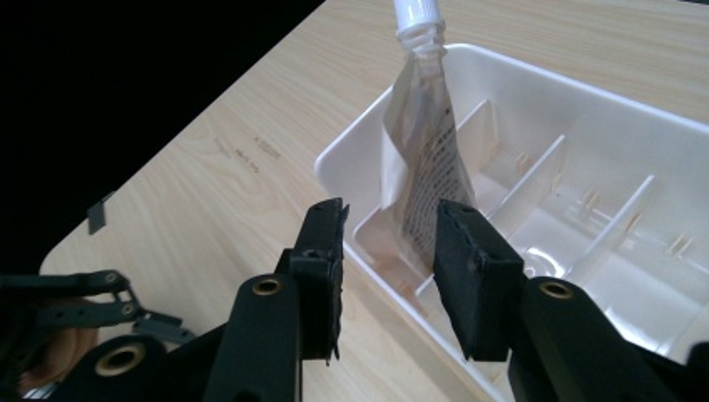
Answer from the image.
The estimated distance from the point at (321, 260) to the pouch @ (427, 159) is 9.6cm.
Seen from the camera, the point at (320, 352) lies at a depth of 7.6cm.
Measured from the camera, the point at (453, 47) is 23.1cm away.
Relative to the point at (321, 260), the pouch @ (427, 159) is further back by 8.4cm.
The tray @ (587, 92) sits 18.1cm from the camera.
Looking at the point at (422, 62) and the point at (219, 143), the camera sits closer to the point at (422, 62).
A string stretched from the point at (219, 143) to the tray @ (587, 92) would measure 36.6cm.
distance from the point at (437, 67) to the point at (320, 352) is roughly 10.7cm
